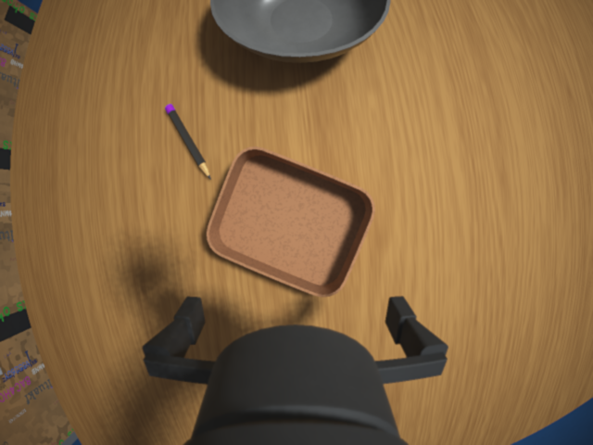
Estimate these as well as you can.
Using depth, how far is the spot at (564, 349) from the bowl at pixel (299, 26)?
[1] 51.9 cm [2] 101.5 cm [3] 198.6 cm [4] 26.5 cm
1
Measure how far the tray at pixel (290, 222) and the pencil at pixel (187, 139) are from each other.
[1] 6.7 cm [2] 12.0 cm [3] 37.8 cm [4] 21.3 cm
2
What distance separates the bowl at pixel (299, 26) from the camera?
[1] 11.0 cm [2] 33.7 cm [3] 23.2 cm [4] 15.9 cm
3
